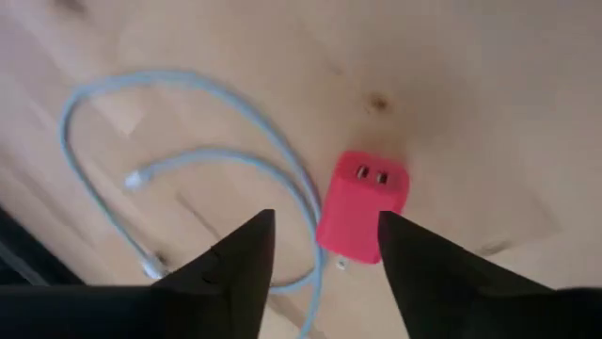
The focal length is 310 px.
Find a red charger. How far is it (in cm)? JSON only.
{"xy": [369, 188], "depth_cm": 13.0}
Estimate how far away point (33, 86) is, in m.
0.195
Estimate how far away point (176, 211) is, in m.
0.209
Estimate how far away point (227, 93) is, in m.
0.157
